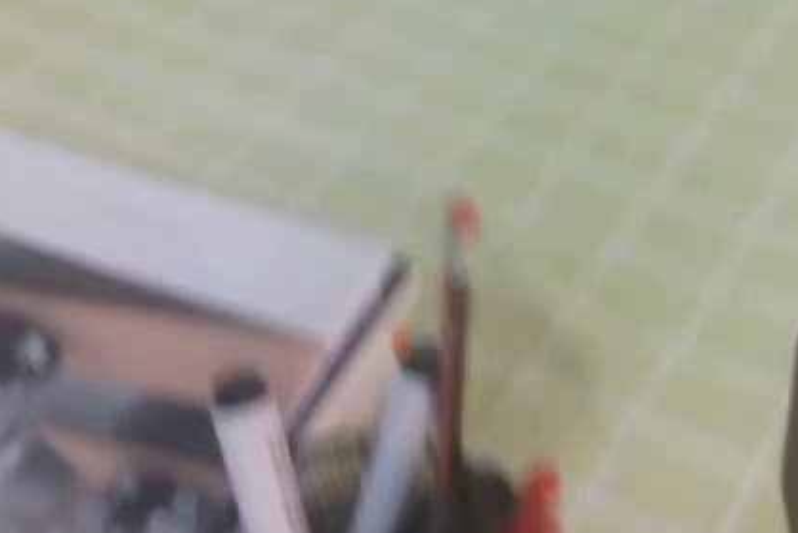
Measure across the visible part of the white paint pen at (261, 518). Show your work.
Actual size ~ 1.6 cm
Edges: (240, 524), (301, 508)
Apparent size = sqrt((301 - 240)**2 + (524 - 508)**2) = 63 px
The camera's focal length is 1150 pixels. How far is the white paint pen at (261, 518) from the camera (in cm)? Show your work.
Depth = focal length * actual size / apparent size = 1150 * 1.6 / 63 = 29.2 cm
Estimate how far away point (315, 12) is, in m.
0.61
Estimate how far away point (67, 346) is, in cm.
39.6
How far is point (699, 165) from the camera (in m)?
0.53
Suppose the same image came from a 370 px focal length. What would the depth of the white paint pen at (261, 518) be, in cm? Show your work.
Depth = focal length * actual size / apparent size = 370 * 1.6 / 63 = 9.4 cm
